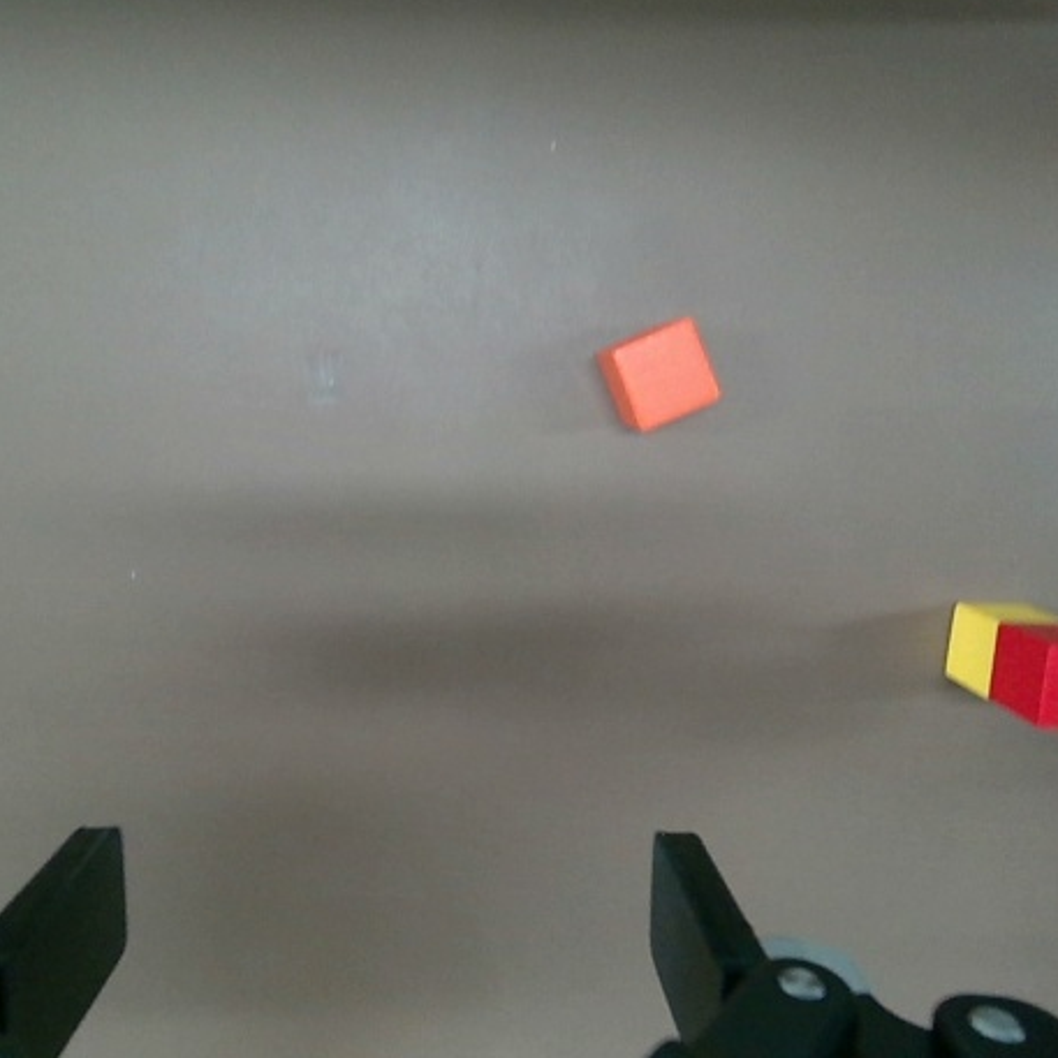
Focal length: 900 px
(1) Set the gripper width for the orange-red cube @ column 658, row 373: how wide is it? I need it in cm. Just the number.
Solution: 5.8
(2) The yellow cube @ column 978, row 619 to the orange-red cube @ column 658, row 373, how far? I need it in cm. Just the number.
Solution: 26.4
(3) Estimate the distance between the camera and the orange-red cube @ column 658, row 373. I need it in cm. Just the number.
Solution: 50.4
